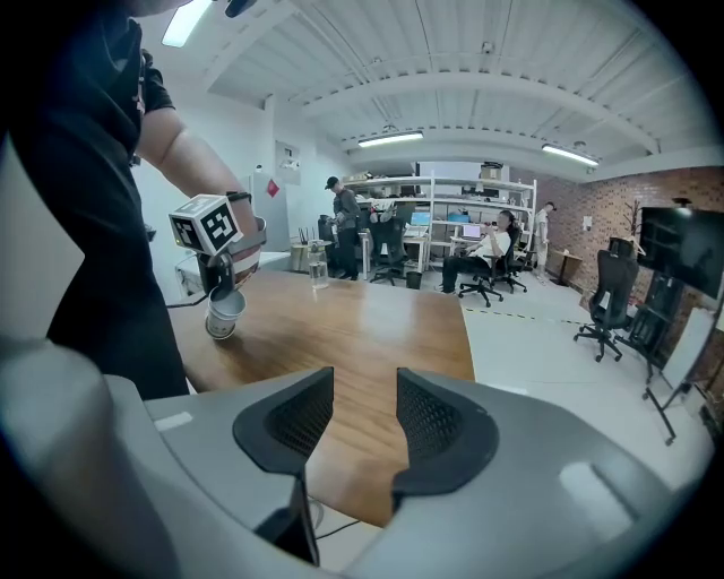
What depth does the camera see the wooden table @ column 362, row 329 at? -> 389 millimetres
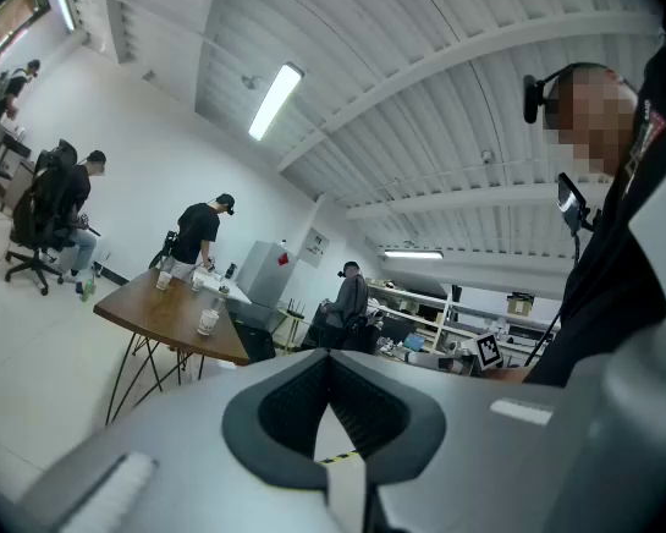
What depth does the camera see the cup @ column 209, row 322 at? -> 681 millimetres
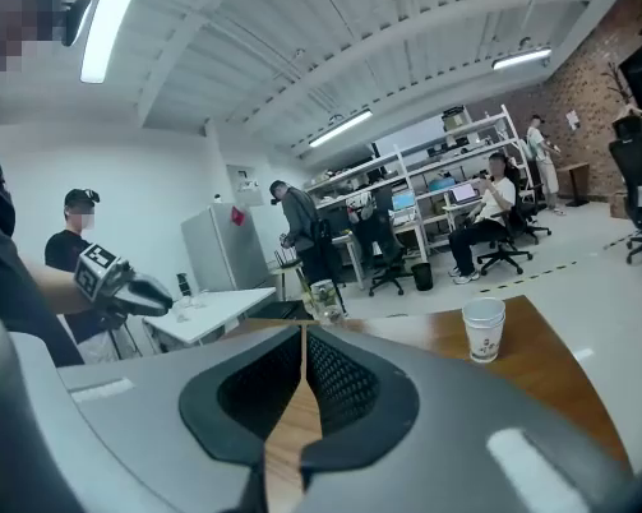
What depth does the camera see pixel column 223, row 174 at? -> 2024 millimetres
